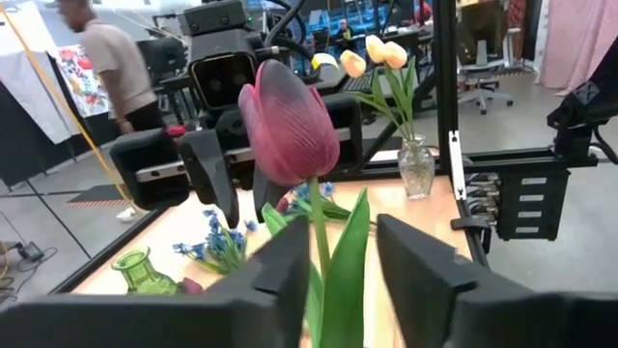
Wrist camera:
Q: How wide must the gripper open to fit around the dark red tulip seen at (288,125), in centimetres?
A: Approximately 3.1 centimetres.
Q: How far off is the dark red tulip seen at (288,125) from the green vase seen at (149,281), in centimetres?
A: approx 43.0 centimetres
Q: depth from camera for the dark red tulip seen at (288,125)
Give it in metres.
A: Approximately 0.110 metres.
